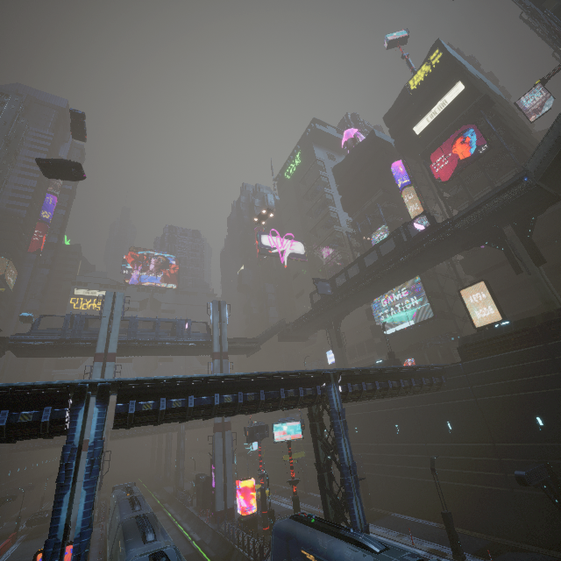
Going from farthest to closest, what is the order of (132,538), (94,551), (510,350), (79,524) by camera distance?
(94,551), (510,350), (132,538), (79,524)

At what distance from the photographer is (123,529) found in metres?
18.6

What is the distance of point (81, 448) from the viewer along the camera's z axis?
44.4 ft

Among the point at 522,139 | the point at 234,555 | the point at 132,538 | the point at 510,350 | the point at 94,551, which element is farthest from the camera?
the point at 522,139

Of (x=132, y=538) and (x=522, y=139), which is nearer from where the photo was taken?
(x=132, y=538)

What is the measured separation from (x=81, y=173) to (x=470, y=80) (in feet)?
157

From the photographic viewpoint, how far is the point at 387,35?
50.5 m

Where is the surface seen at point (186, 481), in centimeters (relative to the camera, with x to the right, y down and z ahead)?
(-2077, 4433, 6181)

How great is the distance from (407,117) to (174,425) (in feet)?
231

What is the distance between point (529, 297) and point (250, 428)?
31.6 meters

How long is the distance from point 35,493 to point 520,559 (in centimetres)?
9504

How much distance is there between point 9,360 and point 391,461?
95959 millimetres

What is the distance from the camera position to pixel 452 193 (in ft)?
127

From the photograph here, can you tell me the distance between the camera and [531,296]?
94.1 feet

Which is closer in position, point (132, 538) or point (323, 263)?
point (132, 538)

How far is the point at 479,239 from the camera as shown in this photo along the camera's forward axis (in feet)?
88.7

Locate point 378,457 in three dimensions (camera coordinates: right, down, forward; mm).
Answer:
(10469, 18920, 30047)

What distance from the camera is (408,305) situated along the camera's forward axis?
40719mm

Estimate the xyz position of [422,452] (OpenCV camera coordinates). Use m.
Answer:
(13.12, 15.87, 25.84)

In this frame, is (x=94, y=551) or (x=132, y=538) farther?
(x=94, y=551)

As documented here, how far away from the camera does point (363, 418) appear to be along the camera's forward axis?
3241 cm

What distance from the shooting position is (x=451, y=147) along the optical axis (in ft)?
119

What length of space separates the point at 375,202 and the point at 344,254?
52.7 feet
